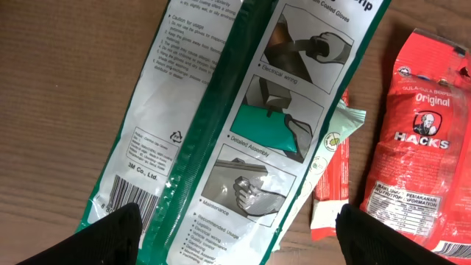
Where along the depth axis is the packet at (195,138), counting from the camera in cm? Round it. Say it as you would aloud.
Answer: sixteen centimetres
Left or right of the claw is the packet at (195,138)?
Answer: left
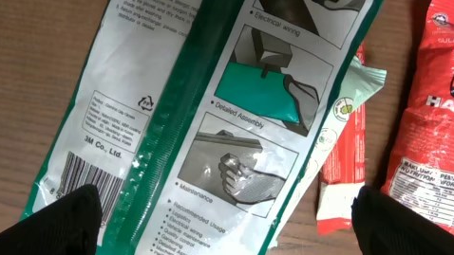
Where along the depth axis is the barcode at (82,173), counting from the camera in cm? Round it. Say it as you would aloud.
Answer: sixteen centimetres
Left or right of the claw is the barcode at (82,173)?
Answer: left
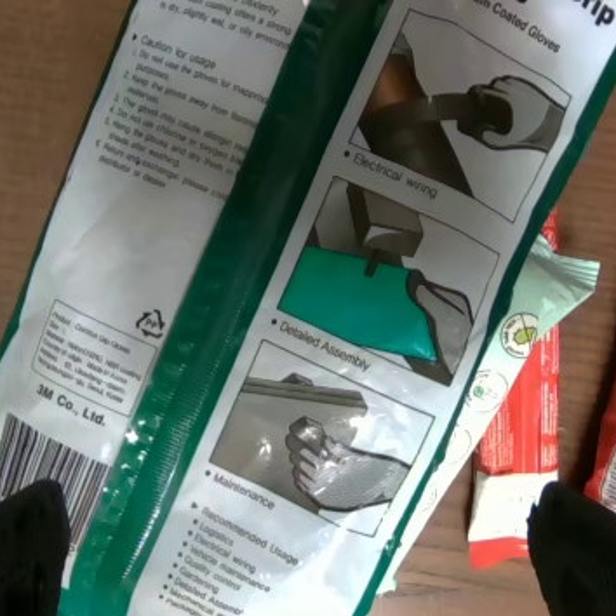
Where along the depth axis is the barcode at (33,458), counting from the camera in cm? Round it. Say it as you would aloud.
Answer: seventeen centimetres
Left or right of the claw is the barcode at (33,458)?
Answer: left
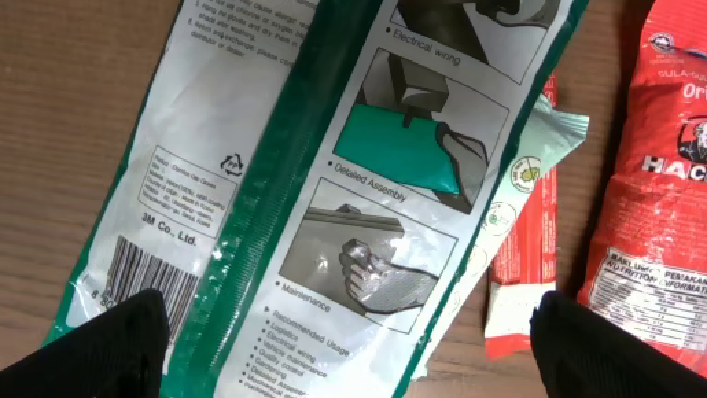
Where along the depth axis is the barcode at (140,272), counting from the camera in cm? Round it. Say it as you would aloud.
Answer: seventeen centimetres
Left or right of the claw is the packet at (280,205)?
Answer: left
